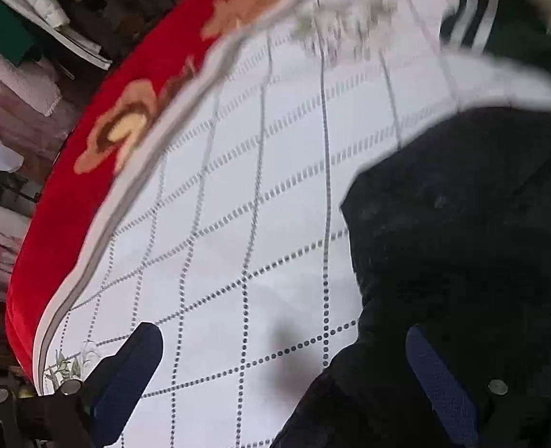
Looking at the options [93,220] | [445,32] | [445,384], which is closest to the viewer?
[445,384]

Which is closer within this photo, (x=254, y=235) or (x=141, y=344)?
(x=141, y=344)

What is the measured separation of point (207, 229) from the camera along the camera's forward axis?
0.815 feet

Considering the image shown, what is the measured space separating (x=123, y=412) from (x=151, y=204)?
244 millimetres

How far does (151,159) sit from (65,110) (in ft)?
4.223

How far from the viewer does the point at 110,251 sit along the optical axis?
0.284m

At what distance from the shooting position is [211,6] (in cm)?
40.0

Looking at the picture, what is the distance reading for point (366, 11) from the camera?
28.6 centimetres

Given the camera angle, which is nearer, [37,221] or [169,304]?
[169,304]

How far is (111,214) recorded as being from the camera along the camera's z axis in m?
0.294

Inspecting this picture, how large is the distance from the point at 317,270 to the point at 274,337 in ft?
0.174

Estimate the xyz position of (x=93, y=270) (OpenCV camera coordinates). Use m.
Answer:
(-0.206, 0.050, 0.282)

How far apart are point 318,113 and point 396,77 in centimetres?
8.4

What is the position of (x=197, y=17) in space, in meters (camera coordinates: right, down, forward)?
(-0.135, -0.355, 0.398)

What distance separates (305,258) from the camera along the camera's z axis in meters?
0.199

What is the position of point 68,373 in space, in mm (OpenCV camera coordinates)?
(-248, 172, 248)

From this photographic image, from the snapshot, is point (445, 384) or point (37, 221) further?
point (37, 221)

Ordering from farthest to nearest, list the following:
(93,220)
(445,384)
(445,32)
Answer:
(93,220), (445,32), (445,384)

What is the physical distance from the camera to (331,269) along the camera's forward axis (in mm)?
187

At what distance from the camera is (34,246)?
0.358 meters

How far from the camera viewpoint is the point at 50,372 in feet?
0.866

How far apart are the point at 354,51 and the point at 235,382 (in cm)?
32.4

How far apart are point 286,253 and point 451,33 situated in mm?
285
